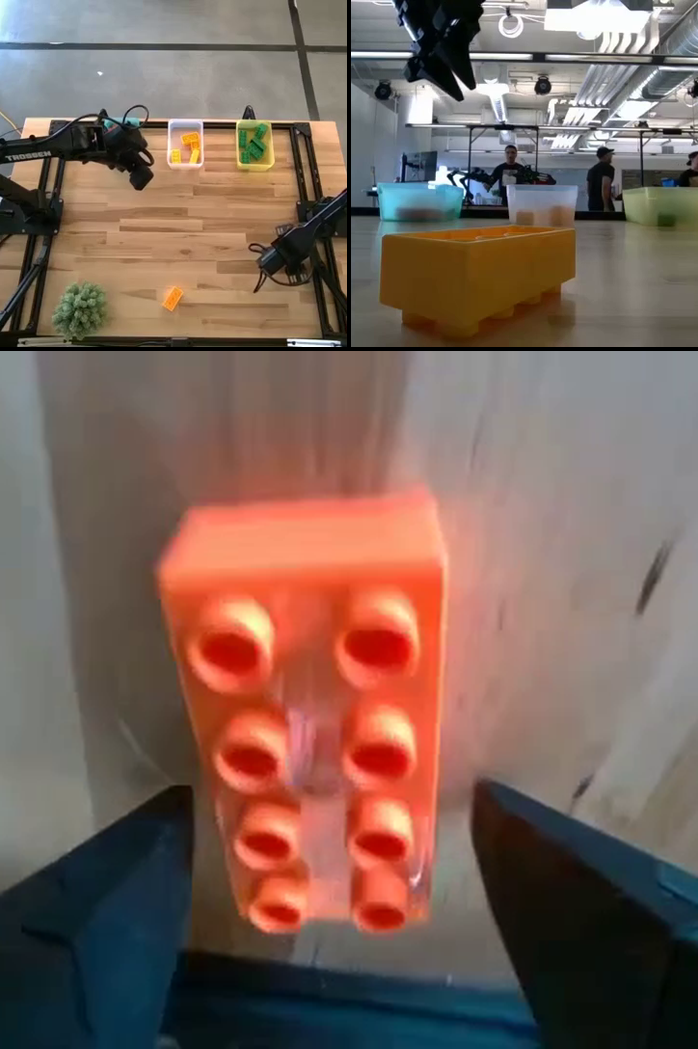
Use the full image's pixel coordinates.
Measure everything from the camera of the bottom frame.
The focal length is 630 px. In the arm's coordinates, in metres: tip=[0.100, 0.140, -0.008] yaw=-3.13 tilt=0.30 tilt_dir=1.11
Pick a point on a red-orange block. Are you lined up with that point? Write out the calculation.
Red-orange block: at (309, 720)
Going straight down, the gripper lands at: (342, 808)
Gap right in the image ≈ -0.005 m
Gap up in the image ≈ 0.030 m
Image right, in the arm's axes = (cos(yaw), sin(yaw)) = (cos(-3.13), sin(-3.13)) = (-1.000, -0.012)
Image up, in the arm's axes = (-sin(yaw), cos(yaw)) = (0.012, -1.000)
Move = gap right · image right + gap up · image up = -0.005 · (-1.000, -0.012) + 0.030 · (0.012, -1.000) = (0.005, -0.030) m
Goal = tip + move = (0.100, 0.140) + (0.005, -0.030) = (0.105, 0.110) m
Length of the move = √(0.005² + (-0.030)²) = 0.030 m
Lined up (within 0.02 m)? 0.030 ≥ 0.02, so no
